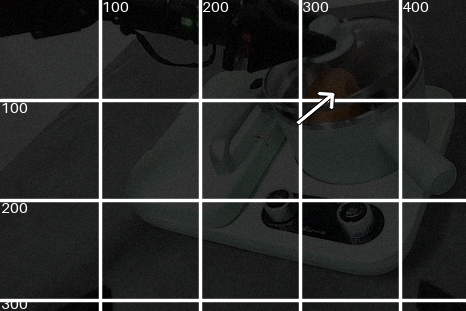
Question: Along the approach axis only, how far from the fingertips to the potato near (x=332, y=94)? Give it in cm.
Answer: 34.9 centimeters

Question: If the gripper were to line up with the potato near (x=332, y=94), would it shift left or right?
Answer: Right

